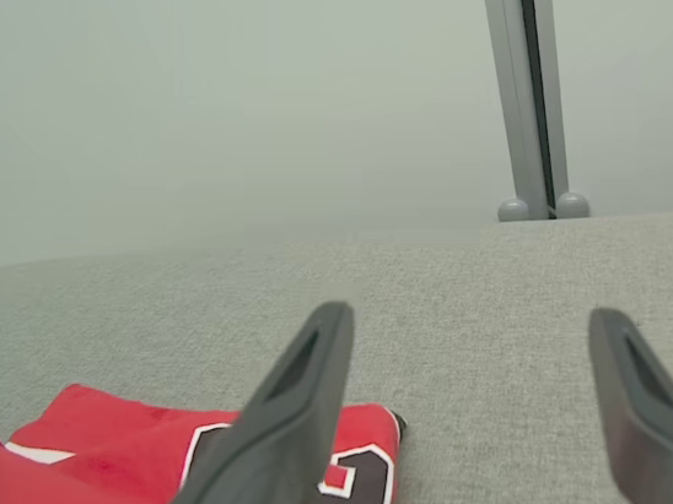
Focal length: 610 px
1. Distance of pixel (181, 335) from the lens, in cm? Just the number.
40.1
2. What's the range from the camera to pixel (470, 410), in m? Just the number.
0.260
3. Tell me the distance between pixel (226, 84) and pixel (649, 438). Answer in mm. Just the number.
769
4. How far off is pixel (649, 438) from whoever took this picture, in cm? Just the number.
6.9
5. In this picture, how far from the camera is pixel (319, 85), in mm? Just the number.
737
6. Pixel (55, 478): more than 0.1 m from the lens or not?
Yes.
